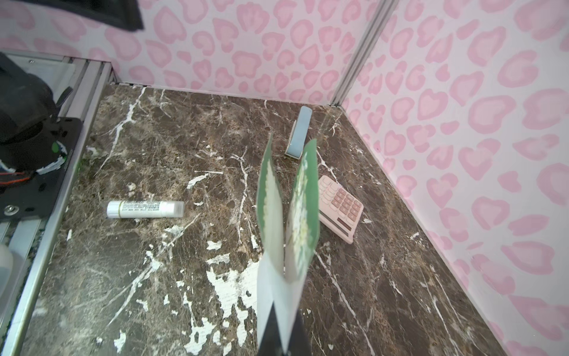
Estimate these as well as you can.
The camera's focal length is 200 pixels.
Pixel (130, 56) closer than 0.24m to the lens? True or false?

false

Guess how far pixel (391, 342) is from the lens.

0.327m

How far is pixel (432, 267) from me, looking through this camera?

0.443m

Which is at a greater distance from the camera, pixel (407, 170) or pixel (200, 299)?

pixel (407, 170)

Could you estimate how far pixel (449, 235) is from the camera?

0.484m

Straight-line distance, pixel (200, 299) to pixel (130, 56)?

0.587m

What's the depth of pixel (97, 145) in this frame?

0.374m

